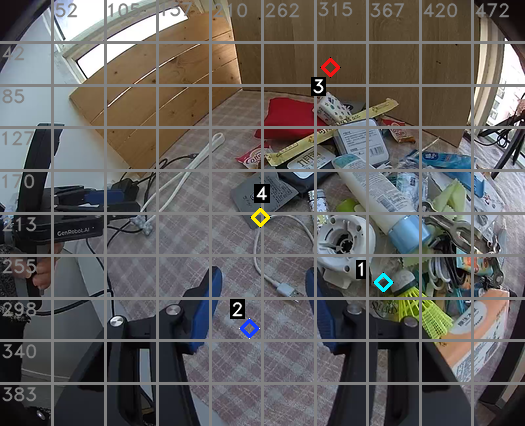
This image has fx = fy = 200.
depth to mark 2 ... 7.8 inches
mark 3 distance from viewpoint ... 12.1 inches
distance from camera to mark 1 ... 6.6 inches
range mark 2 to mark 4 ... 5.3 inches
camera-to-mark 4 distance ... 10.1 inches
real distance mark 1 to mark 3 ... 15.5 inches
